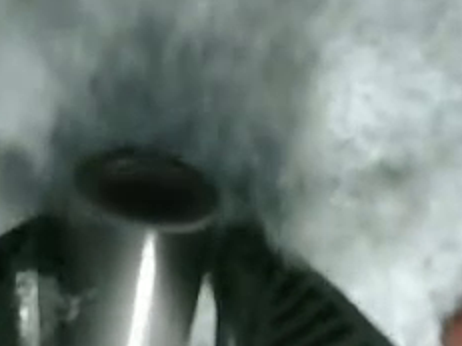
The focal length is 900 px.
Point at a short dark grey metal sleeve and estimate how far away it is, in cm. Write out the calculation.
Pixel: (135, 251)
Opposite edges: (59, 284), (193, 316)
Span in pixels = √((193 − 59)² + (316 − 284)²) = 138 px
True span ≈ 1.7 cm
Depth = focal length × true span / span in pixels = 900 × 1.7 / 138 = 11.1 cm
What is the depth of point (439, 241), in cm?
11.3
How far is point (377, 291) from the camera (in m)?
0.117
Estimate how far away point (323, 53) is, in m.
0.103
